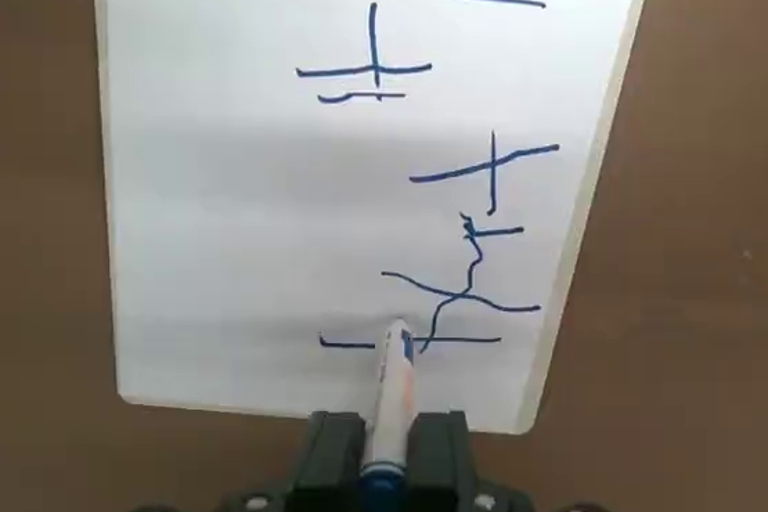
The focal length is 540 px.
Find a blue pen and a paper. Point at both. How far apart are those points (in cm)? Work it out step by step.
Blue pen: pixel (381, 485), depth ≈ 12.1 cm
Paper: pixel (356, 125), depth ≈ 23.5 cm
Gap across the image ≈ 11.5 cm
Depth gap = 23.5 - 12.1 = 11.4 cm
Straight-line distance = √(gap across the image² + depth gap²) = √(11.5² + 11.4²) = 16.2 cm
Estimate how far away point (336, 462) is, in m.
0.12
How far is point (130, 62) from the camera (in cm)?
22.0
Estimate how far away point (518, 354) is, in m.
0.28
